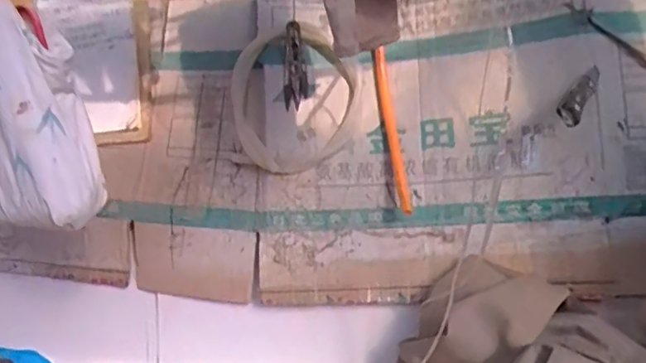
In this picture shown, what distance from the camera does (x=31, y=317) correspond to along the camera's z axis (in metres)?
0.97

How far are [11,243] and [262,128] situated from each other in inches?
17.28

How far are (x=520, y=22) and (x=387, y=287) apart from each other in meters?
0.38

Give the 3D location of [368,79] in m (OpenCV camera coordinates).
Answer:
(0.061, -0.138, 0.792)

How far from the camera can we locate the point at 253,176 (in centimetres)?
79.8

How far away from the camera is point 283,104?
789mm

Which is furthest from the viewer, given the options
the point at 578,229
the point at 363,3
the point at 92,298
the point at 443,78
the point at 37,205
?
the point at 92,298

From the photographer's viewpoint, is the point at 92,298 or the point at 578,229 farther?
the point at 92,298

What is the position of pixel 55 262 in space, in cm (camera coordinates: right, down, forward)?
(-39.8, 12.0, 86.6)

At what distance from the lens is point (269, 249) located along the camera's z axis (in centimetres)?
77.2

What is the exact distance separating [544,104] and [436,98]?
137mm

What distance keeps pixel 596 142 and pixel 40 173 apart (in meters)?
0.62

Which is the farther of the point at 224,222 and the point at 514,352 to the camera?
the point at 224,222

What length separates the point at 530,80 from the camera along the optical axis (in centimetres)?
73.4

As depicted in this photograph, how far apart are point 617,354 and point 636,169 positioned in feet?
0.75

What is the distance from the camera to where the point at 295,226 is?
2.544 ft

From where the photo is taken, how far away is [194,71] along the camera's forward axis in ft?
2.82

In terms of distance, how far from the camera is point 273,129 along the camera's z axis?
791mm

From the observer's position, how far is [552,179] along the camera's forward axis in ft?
2.35

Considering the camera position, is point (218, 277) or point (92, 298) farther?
point (92, 298)

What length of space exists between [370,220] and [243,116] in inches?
8.64

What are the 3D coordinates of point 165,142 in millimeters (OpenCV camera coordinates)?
(-229, -56, 849)

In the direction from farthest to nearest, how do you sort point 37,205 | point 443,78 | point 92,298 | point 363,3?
point 92,298 → point 443,78 → point 37,205 → point 363,3
